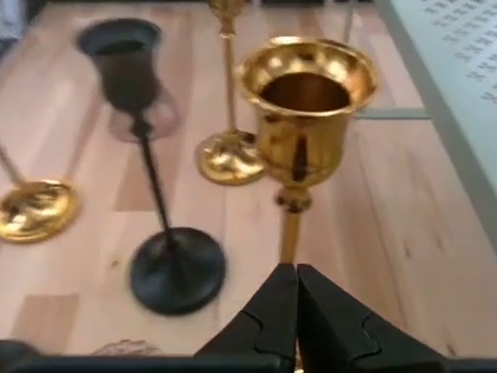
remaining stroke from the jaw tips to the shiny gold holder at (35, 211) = 18.1cm.
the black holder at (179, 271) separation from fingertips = 16.3cm.
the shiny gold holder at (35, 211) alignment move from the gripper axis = 18.5cm left, 4.5cm down.
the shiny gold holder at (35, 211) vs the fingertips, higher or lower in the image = Higher.
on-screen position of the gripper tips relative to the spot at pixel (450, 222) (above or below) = Below.
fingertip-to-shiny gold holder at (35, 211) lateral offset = 18.5cm left.
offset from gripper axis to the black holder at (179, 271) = 6.5cm left, 7.1cm down.
